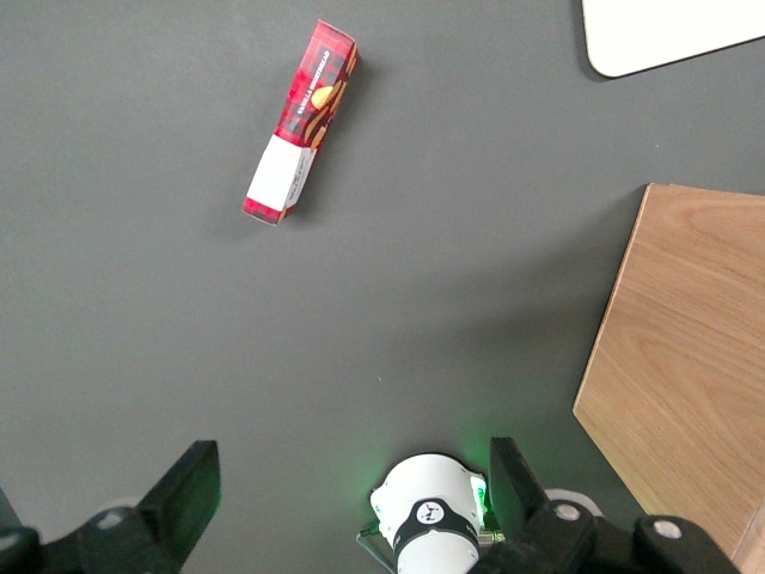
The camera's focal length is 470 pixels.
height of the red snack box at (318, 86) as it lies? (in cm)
As it sits, the red snack box at (318, 86) is 10.8 cm tall.
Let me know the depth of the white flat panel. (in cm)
The depth of the white flat panel is 54.9 cm.
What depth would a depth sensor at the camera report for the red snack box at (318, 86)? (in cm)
From the lens, the red snack box at (318, 86) is about 47.4 cm away.
